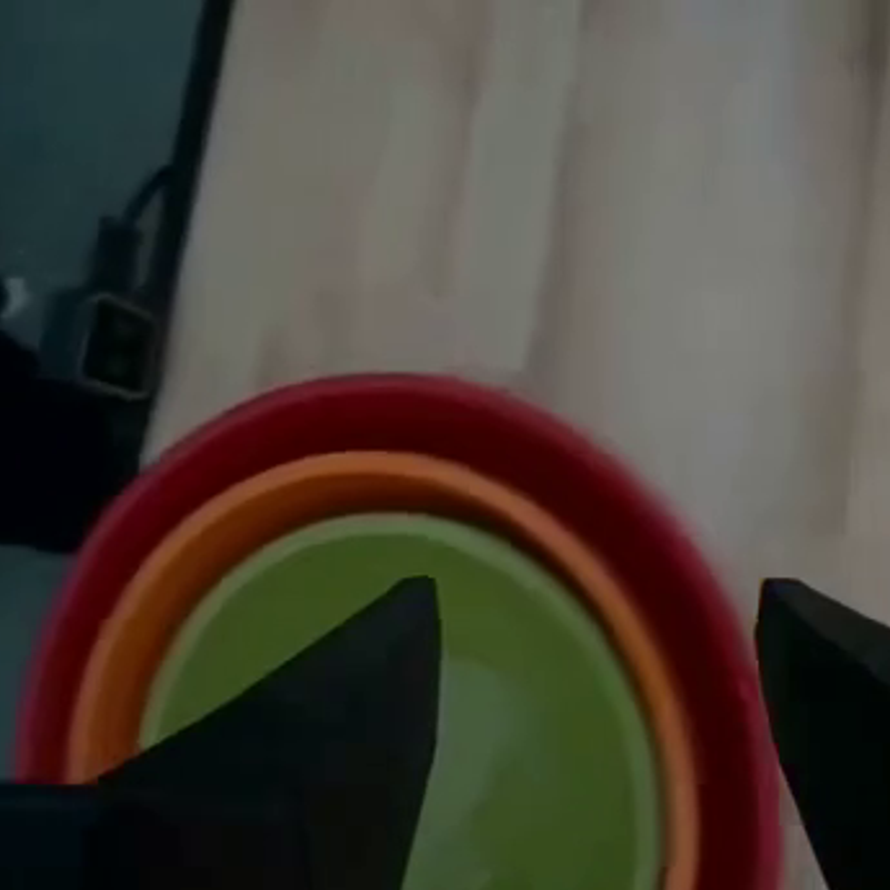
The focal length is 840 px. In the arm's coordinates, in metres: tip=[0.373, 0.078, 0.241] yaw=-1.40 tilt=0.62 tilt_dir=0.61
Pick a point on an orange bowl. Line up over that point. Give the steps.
Orange bowl: at (318, 488)
Where the gripper would land: (697, 625)
Offset right in the image ≈ -0.127 m
Offset up in the image ≈ 0.047 m
Image right, in the arm's axes = (cos(yaw), sin(yaw)) = (cos(-1.40), sin(-1.40)) = (0.170, -0.985)
Image up, in the arm's axes = (-sin(yaw), cos(yaw)) = (0.985, 0.170)
Move = offset right × image right + offset up × image up = -0.127 × (0.170, -0.985) + 0.047 × (0.985, 0.170) = (0.025, 0.133) m
Goal = tip + move = (0.373, 0.078) + (0.025, 0.133) = (0.398, 0.211) m
Length of the move = √(0.025² + 0.133²) = 0.135 m
Lined up already (within 0.02 m)? 0.135 ≥ 0.02, so no
